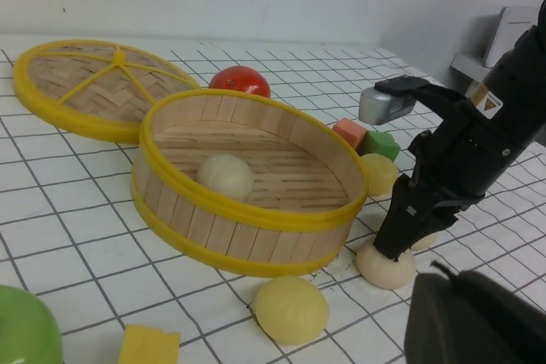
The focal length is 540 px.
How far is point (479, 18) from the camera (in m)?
1.333
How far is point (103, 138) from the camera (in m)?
0.556
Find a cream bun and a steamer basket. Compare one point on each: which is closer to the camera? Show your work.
Cream bun: at (384, 270), depth: about 47.8 cm
Steamer basket: at (240, 218), depth: about 42.4 cm
Compare the depths: 42.4 < 47.8
Closer: steamer basket
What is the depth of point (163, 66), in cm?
68.0
